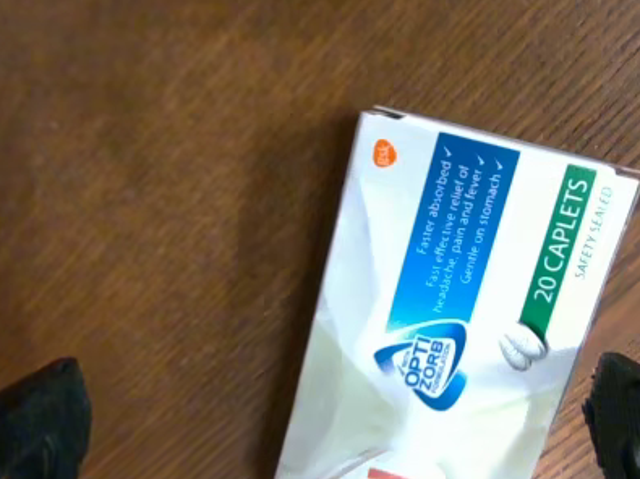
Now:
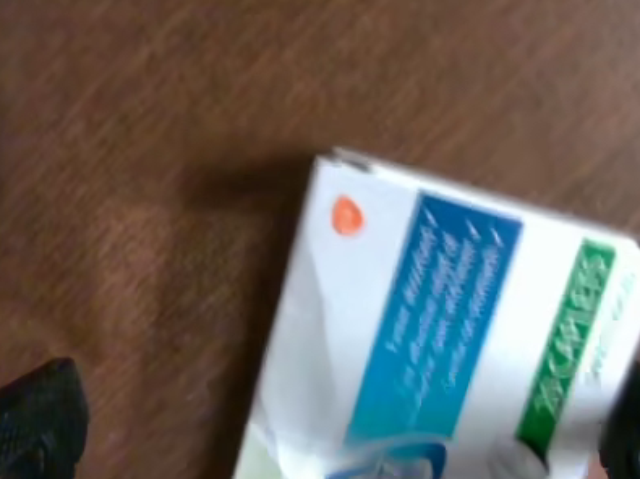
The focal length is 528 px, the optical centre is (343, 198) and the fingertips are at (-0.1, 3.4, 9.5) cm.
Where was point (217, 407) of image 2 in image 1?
[288, 321]
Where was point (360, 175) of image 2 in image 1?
[394, 123]
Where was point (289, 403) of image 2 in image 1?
[344, 296]
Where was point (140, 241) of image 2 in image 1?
[224, 189]
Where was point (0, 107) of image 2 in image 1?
[114, 91]
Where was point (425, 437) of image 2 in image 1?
[449, 320]
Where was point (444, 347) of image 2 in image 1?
[461, 249]
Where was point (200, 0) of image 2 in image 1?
out of view
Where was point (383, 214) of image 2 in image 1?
[411, 151]
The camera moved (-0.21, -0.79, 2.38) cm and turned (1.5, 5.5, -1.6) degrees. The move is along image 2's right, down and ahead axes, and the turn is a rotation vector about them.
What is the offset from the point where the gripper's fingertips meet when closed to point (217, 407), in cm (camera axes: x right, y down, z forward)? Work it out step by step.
Match in image 1: (288, 321)
Lens distortion: small
Without the rotation = (288, 321) rotated by (-1.5, -5.5, 1.6) degrees = (232, 335)
Parallax in y = 335 - 407 = -72 px
Pixels from centre = 335 - 198 = 137 px
Depth = (focal length * move down - pixels from centre * move ahead) / parallax = (528 * (-0.79) - 137 * 2.38) / (-72) = (-417.12 - 326.06) / (-72) = -743.18 / (-72) = 10.3 cm
Right of the camera = (x - centre x) * depth / focal length = (217 - 343) * 10.3 / 528 = -2.5 cm
Down from the camera = (y - centre y) * depth / focal length = (407 - 198) * 10.3 / 528 = 4.1 cm
From the fingertips = (right, down, depth) - fingertips = (-2.5, 4.1, 10.3) - (-0.1, 3.4, 9.5) = (-2.4, 0.7, 0.8) cm
Between the fingers? maybe
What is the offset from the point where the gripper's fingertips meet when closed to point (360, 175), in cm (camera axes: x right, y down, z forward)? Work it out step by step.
Match in image 1: (394, 123)
Lens distortion: small
Without the rotation = (394, 123) rotated by (-1.5, -5.5, 1.6) degrees = (345, 138)
Parallax in y = 138 - 175 = -37 px
Pixels from centre = 138 - 198 = -60 px
Depth = (focal length * move down - pixels from centre * move ahead) / parallax = (528 * (-0.79) - (-60) * 2.38) / (-37) = (-417.12 - (-142.8)) / (-37) = -274.32 / (-37) = 7.4 cm
Right of the camera = (x - centre x) * depth / focal length = (360 - 343) * 7.4 / 528 = 0.2 cm
Down from the camera = (y - centre y) * depth / focal length = (175 - 198) * 7.4 / 528 = -0.3 cm
From the fingertips = (right, down, depth) - fingertips = (0.2, -0.3, 7.4) - (-0.1, 3.4, 9.5) = (0.3, -3.7, -2.1) cm
Between the fingers? no
